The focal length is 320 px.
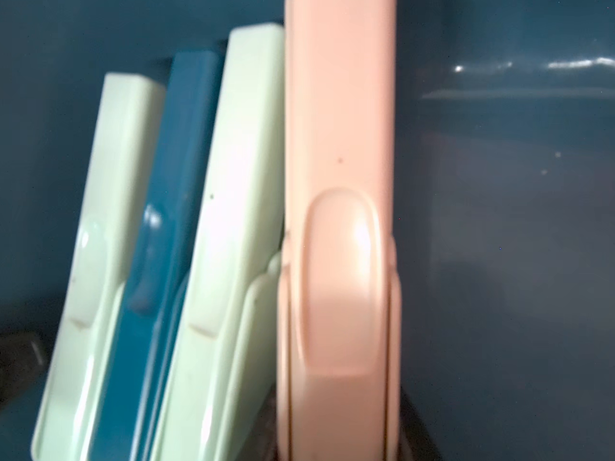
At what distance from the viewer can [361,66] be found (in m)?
0.062

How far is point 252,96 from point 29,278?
0.115 meters

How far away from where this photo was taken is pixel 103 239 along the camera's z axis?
11.3 cm

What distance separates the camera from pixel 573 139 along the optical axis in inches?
3.14

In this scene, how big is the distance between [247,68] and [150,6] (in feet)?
0.138

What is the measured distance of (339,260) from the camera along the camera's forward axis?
70 millimetres

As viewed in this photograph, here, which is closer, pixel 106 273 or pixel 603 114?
pixel 603 114

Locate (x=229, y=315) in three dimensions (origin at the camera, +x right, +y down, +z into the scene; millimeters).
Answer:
(-20, 21, 87)

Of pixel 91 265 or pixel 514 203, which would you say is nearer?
pixel 514 203

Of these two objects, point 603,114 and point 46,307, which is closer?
point 603,114

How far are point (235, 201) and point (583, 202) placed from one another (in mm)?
93

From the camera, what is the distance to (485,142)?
9.0 cm

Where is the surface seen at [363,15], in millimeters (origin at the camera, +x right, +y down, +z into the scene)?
(11, -39, 60)

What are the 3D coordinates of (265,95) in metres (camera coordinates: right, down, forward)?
(-0.011, -0.034, 0.086)

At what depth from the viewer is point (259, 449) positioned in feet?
0.233

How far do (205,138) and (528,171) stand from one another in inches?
3.75

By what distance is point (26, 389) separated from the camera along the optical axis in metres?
0.136

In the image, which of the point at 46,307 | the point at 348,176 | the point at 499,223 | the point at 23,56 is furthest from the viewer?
the point at 46,307

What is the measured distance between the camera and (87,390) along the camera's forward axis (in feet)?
0.375

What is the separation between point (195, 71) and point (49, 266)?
0.319 ft

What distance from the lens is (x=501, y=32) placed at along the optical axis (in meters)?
0.078

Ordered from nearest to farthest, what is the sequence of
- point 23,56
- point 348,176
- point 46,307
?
point 348,176, point 23,56, point 46,307

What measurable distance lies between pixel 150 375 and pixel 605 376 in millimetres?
129
